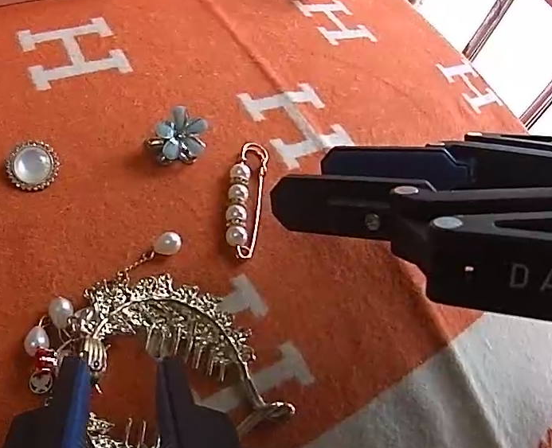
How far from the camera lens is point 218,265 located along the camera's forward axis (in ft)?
0.564

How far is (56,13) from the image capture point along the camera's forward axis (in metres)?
0.213

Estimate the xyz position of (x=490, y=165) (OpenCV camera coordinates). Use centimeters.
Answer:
(8.5, -2.2, 17.8)

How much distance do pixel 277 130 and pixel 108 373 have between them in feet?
0.430

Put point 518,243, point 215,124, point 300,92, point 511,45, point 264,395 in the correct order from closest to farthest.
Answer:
point 518,243 → point 264,395 → point 215,124 → point 300,92 → point 511,45

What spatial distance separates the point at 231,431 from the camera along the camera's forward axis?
9.2 centimetres

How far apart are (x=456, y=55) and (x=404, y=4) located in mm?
60

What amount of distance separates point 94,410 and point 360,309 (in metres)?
0.105

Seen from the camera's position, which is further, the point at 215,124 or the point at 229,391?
the point at 215,124

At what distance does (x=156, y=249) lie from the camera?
163 millimetres

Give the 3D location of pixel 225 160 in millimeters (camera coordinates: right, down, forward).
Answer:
(-20, -26, 199)

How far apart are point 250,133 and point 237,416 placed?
120 mm

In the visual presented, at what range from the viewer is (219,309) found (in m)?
0.162

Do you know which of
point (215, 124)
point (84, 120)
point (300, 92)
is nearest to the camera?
point (84, 120)

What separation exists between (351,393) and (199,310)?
6.3 cm

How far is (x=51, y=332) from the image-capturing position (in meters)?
0.135

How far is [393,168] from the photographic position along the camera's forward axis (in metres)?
0.189

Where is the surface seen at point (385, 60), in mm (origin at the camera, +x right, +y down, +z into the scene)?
(74, -102, 297)

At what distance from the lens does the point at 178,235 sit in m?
0.171

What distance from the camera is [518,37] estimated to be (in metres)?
0.547

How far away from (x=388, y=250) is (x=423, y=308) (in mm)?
29

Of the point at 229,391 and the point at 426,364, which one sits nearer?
the point at 229,391

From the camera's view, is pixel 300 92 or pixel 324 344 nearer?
pixel 324 344
